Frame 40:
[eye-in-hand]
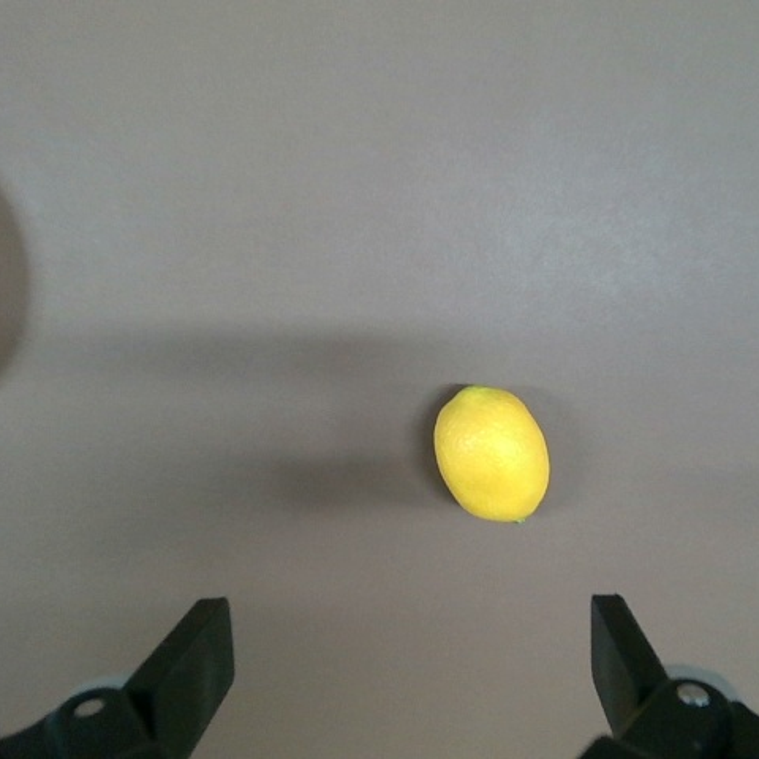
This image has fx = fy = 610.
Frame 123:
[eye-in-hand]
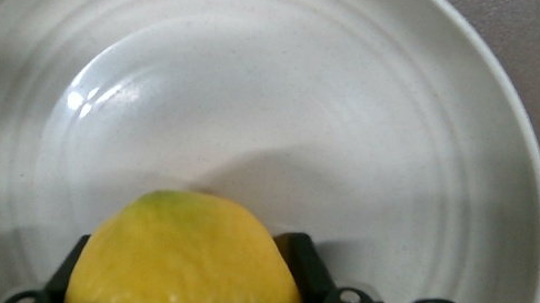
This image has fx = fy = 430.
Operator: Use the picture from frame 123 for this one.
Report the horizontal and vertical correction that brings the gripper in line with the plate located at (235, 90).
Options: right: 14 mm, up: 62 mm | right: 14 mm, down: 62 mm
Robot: right: 14 mm, up: 62 mm
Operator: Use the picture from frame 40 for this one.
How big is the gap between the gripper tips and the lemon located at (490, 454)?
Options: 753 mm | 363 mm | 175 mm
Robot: 175 mm
